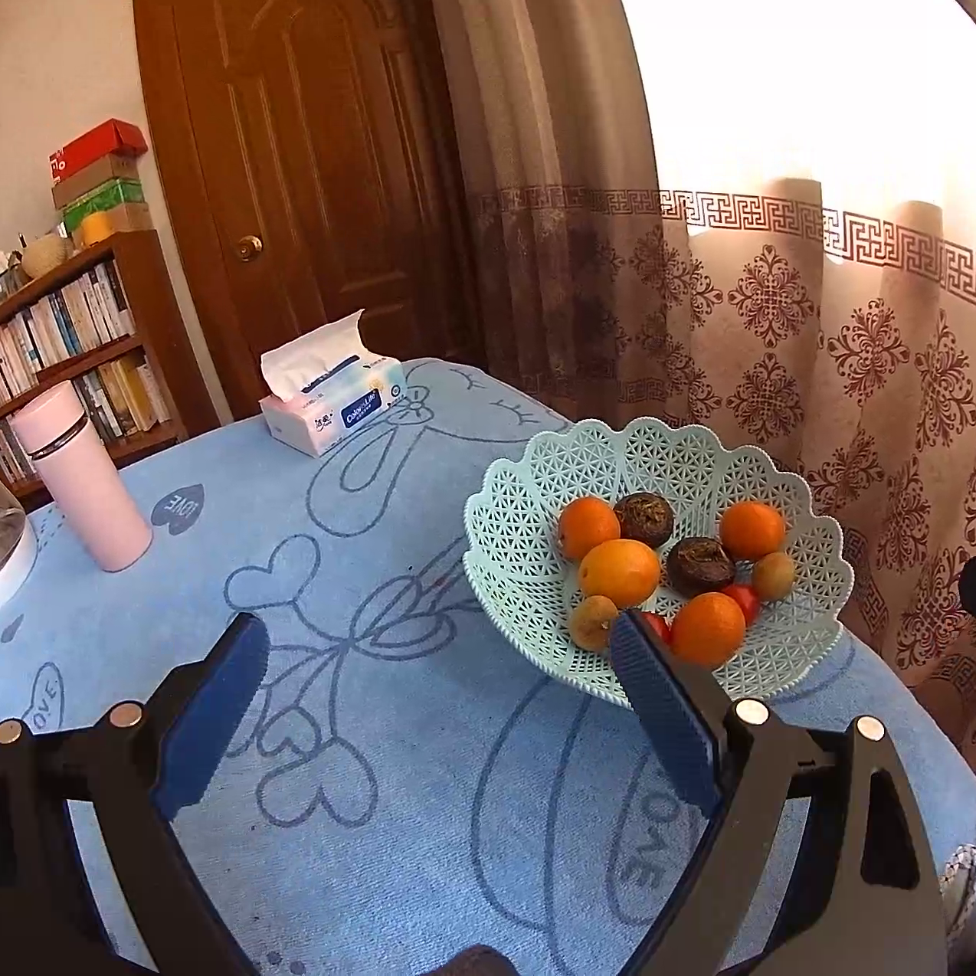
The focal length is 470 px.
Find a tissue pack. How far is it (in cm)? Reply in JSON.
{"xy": [329, 386], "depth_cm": 43.4}
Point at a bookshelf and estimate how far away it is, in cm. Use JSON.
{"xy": [159, 338], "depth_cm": 99.4}
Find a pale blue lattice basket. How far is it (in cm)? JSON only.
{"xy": [521, 580], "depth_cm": 25.1}
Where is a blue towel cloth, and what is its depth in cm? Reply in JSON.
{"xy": [411, 797], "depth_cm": 17.9}
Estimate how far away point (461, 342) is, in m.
1.322
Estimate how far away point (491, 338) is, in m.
1.111
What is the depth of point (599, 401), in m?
0.982
